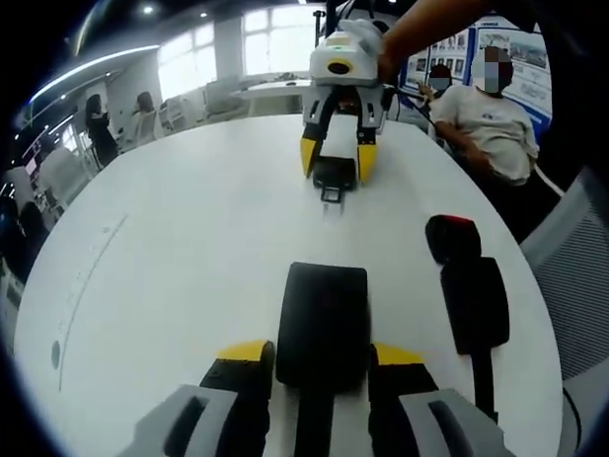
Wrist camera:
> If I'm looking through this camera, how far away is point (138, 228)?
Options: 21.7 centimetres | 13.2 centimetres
21.7 centimetres
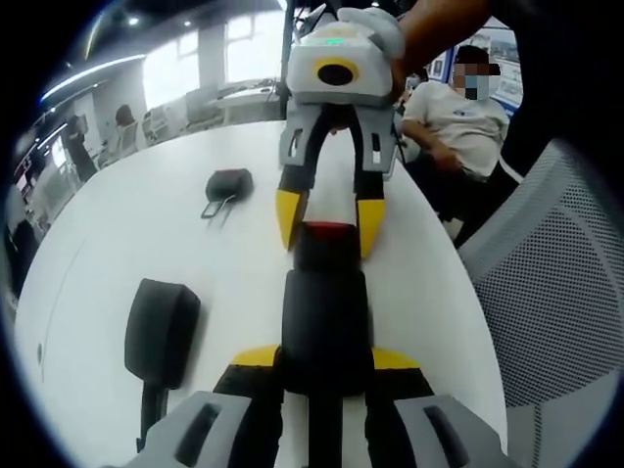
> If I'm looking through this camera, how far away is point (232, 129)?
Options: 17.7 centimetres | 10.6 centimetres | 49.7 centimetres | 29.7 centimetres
49.7 centimetres
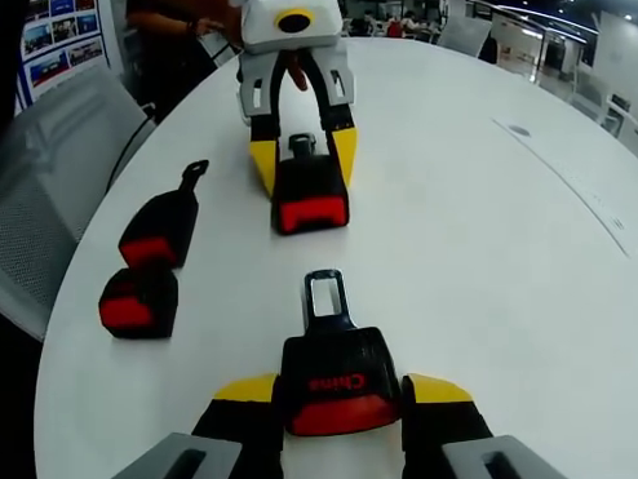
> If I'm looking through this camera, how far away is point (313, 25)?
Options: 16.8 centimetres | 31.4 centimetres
16.8 centimetres
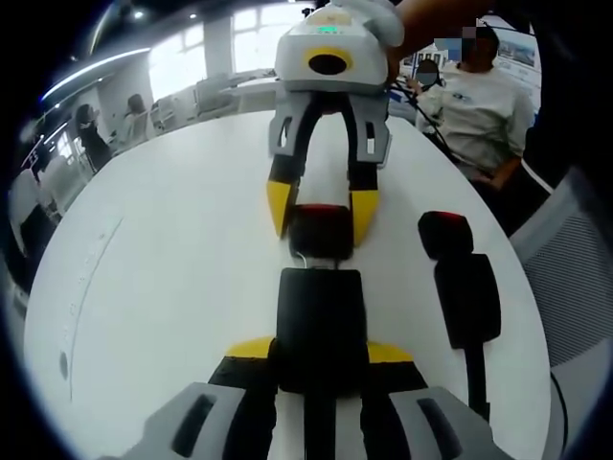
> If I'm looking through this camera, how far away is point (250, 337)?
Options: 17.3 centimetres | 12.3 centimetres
12.3 centimetres
